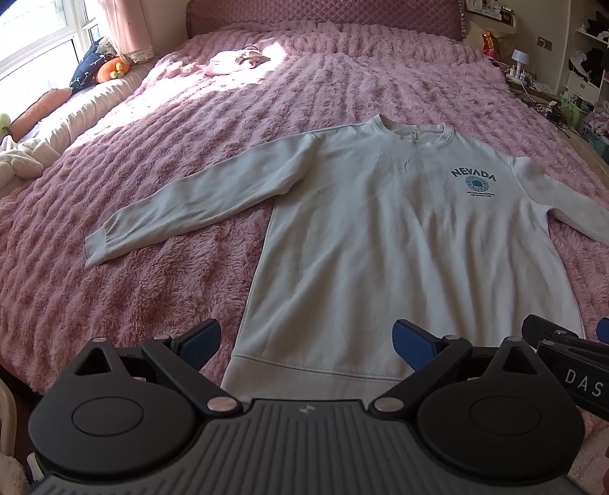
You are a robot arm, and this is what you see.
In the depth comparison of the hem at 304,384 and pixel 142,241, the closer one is the hem at 304,384.
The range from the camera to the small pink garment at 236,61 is 113.3 cm.
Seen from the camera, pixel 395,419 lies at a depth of 5.6 cm.
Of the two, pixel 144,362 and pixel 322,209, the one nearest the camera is pixel 144,362.
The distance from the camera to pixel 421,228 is 39.0 cm.
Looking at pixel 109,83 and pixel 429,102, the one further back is pixel 109,83.
